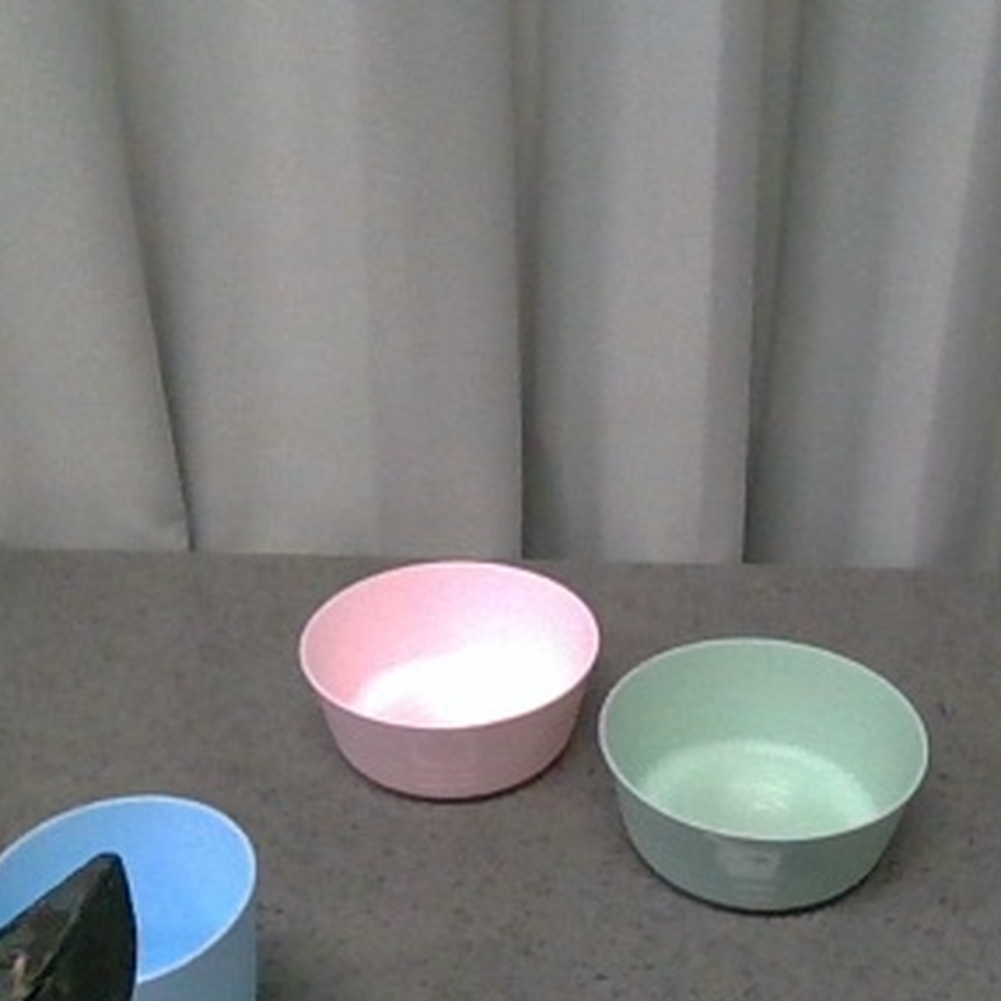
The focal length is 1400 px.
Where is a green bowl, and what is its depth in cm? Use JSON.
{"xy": [768, 757], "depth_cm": 56.4}
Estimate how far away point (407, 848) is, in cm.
52.6
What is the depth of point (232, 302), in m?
0.663
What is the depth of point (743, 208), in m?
0.626
